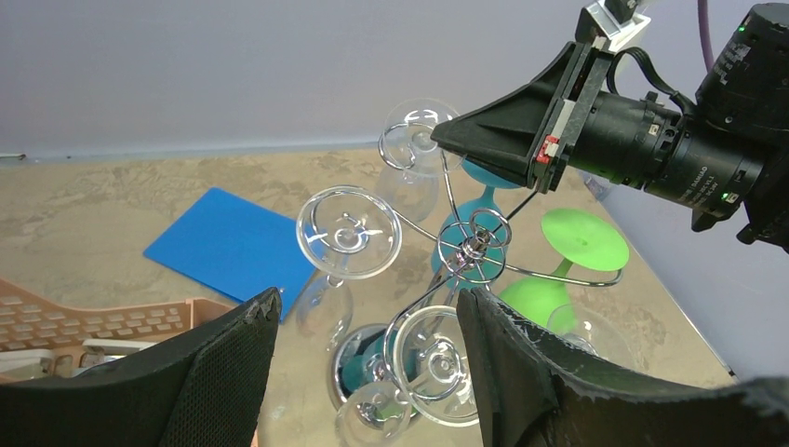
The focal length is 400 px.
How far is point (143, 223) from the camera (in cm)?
59.8
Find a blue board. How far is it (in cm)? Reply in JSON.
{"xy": [228, 244], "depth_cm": 60.7}
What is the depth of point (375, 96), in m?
0.774
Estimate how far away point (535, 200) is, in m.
0.876
